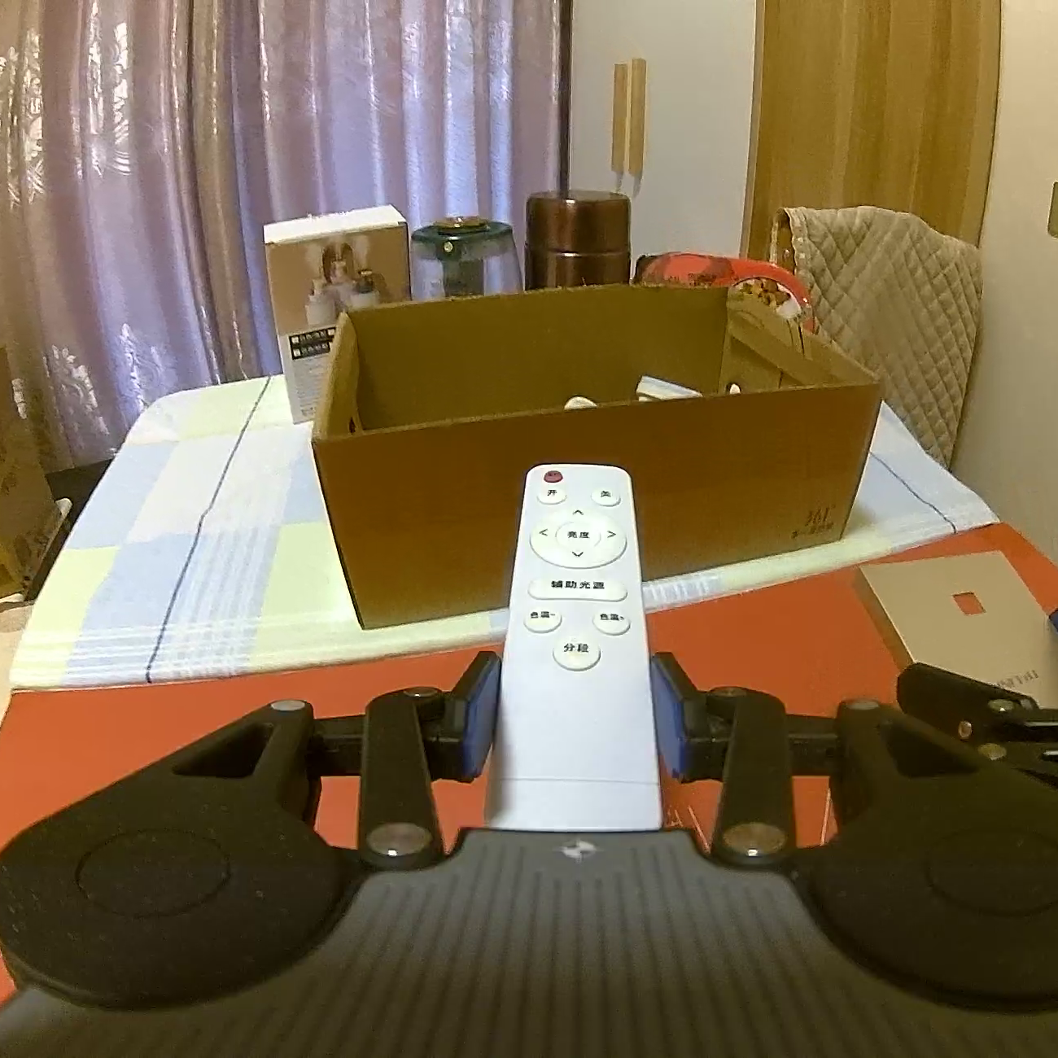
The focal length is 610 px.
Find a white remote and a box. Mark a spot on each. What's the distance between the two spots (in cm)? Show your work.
White remote: pixel (573, 762), depth: about 12.7 cm
Box: pixel (446, 398), depth: about 48.4 cm
Offset across the image: about 18.5 cm
Depth offset = 48.4 - 12.7 = 35.7 cm
Total distance = sqrt(offset across the image^2 + depth offset^2) = sqrt(18.5^2 + 35.7^2) = 40.2 cm
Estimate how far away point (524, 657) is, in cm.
14.9
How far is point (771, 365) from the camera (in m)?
0.456
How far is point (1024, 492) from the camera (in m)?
0.820
